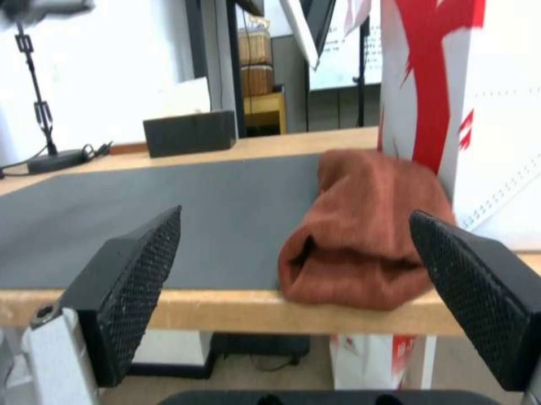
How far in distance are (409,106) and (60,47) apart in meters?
1.11

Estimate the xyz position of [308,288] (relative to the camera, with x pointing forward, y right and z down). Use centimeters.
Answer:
(18.6, 2.6, 4.3)

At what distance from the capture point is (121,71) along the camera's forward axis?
2.967 feet

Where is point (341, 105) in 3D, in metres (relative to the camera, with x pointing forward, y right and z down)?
(2.578, 0.663, -0.682)

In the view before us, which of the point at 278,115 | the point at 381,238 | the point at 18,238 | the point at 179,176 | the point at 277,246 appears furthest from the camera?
the point at 278,115

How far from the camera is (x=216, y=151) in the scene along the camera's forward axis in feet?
2.40

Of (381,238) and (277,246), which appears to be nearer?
(381,238)

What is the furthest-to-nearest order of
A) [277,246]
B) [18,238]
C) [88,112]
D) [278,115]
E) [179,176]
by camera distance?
[278,115] > [88,112] > [179,176] > [18,238] > [277,246]

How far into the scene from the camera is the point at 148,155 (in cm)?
80.5

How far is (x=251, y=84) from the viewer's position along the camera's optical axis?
2.32m

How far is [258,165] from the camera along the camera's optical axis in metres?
0.53

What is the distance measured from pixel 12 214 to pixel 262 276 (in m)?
0.47

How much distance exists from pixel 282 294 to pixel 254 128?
2361 mm

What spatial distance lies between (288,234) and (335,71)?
2.29 meters

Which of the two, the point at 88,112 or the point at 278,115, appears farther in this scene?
the point at 278,115

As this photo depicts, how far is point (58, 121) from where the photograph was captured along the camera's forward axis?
0.99m

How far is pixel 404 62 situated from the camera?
294 millimetres

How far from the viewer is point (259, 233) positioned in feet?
0.92

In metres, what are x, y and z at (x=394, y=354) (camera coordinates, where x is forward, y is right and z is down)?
(0.805, 0.365, 0.336)

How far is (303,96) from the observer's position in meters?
2.66

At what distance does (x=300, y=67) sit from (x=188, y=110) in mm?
2065

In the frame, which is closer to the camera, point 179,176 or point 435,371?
point 179,176

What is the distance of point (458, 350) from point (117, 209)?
1227 mm
